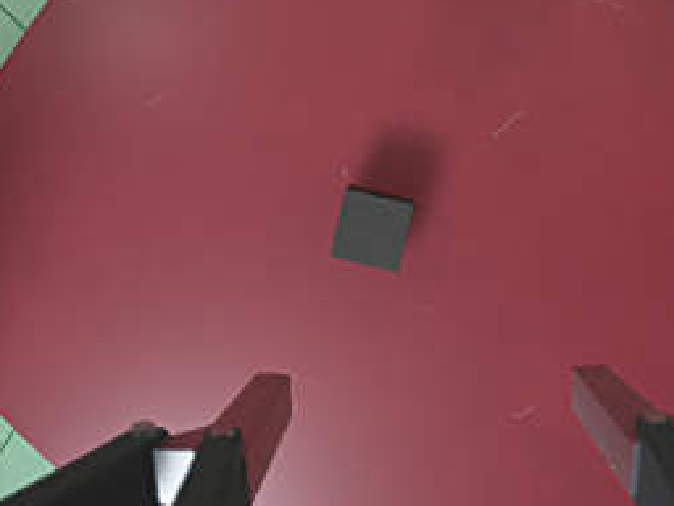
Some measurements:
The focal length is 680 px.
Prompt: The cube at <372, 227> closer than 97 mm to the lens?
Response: no

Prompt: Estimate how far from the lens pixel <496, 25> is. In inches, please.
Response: 9.7 in

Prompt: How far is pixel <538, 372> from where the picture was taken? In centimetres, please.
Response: 26.7 cm

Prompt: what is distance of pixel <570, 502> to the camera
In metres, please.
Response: 0.275 m

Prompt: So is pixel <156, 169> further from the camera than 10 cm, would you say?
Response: yes

